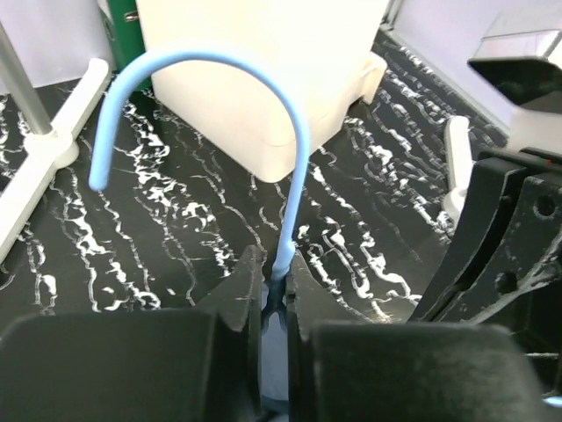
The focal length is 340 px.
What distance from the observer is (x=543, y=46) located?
11.5 cm

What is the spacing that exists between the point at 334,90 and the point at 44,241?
405 mm

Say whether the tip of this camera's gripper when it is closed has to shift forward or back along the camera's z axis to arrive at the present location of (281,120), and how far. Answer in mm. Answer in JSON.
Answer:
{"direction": "forward", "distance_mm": 251}

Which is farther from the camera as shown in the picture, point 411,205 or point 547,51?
point 411,205

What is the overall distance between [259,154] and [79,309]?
28.0 cm

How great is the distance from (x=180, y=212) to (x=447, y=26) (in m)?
0.702

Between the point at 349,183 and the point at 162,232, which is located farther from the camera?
the point at 349,183

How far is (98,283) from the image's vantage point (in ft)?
1.271

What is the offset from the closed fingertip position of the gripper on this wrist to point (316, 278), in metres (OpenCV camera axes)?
(0.045, 0.061, 0.279)

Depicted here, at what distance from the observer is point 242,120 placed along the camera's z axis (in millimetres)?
436

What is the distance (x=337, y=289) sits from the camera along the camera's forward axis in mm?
424

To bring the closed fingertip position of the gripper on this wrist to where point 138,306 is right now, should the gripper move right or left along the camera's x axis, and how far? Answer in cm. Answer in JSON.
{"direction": "left", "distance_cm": 15.9}

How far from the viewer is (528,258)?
129 mm

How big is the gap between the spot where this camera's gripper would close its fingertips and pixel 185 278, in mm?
285

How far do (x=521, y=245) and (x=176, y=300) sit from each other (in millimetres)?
346

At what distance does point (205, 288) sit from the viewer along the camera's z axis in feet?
1.317

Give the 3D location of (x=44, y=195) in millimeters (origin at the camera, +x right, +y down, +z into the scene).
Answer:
(-307, -24, 437)

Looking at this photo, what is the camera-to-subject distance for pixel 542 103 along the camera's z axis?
13.9 centimetres

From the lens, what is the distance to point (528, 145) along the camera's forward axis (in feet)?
0.504

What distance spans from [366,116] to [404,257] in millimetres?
274

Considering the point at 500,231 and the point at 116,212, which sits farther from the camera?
the point at 116,212

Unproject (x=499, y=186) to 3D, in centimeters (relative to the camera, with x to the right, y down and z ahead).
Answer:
(9.1, -1.1, 14.2)

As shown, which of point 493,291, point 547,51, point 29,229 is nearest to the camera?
point 547,51

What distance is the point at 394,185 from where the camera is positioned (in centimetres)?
52.9

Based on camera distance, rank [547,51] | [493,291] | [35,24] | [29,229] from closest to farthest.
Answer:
[547,51], [493,291], [29,229], [35,24]

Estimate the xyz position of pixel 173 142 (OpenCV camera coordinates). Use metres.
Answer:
(-0.163, -0.107, 0.513)

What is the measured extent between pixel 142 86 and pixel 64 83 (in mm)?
125
